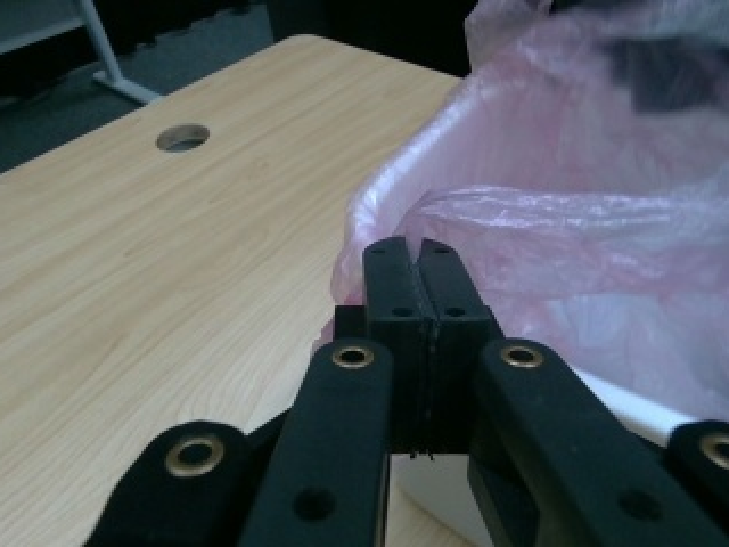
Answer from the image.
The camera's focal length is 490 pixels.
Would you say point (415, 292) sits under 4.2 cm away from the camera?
no
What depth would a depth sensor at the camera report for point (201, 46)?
Estimated at 213.8 cm.
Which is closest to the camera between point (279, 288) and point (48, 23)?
Point (279, 288) is nearer the lens.
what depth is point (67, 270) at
The depth is 34.3 cm.
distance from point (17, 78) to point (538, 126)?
Roughly 227.3 cm.
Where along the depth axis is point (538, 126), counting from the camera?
That's 18.4 cm.
